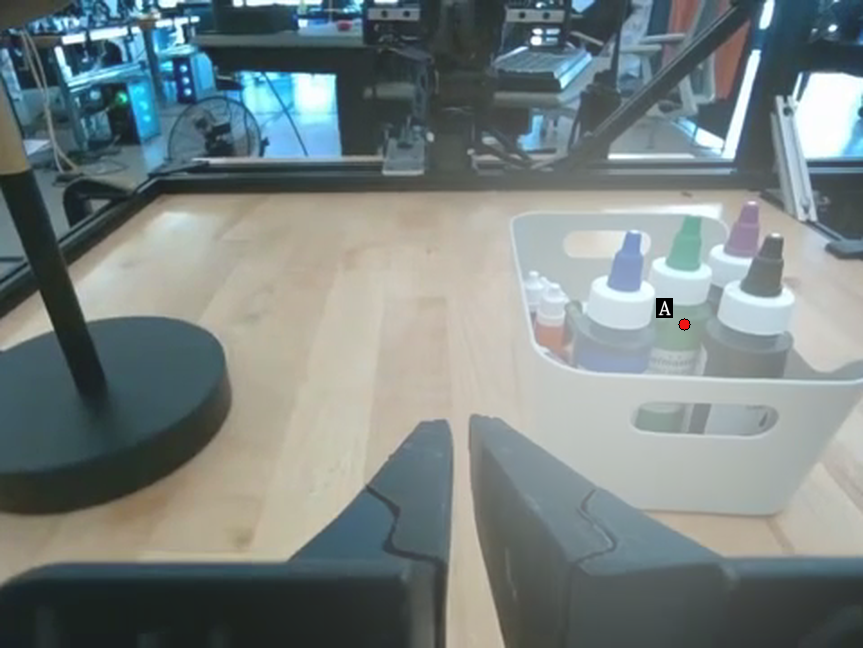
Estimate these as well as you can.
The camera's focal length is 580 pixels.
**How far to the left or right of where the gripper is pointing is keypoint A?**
0.117 m right.

